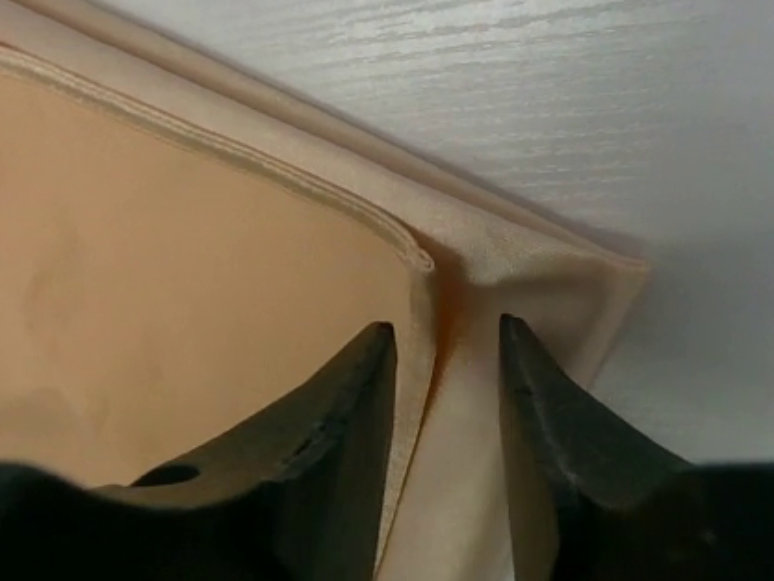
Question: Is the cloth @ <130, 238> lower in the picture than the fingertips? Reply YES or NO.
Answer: NO

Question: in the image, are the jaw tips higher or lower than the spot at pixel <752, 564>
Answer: higher

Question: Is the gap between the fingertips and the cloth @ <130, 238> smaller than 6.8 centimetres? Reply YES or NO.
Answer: NO

